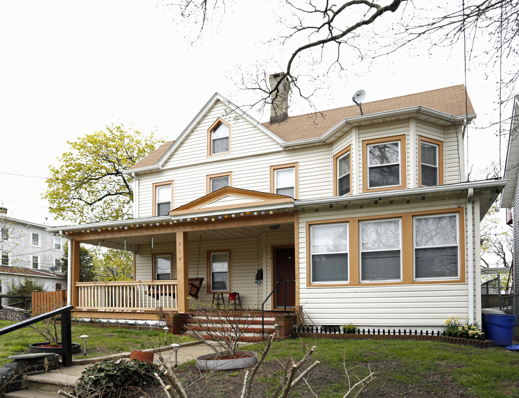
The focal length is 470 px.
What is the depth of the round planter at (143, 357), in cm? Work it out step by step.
Edge pixels: (130, 355), (153, 357)
Physical size: about 34.8 cm
Size in pixels = sqrt((153 - 130)^2 + (357 - 355)^2) = 23 px
Depth = focal length * physical size / size in pixels = 470 * 34.8 / 23 = 711.1 cm
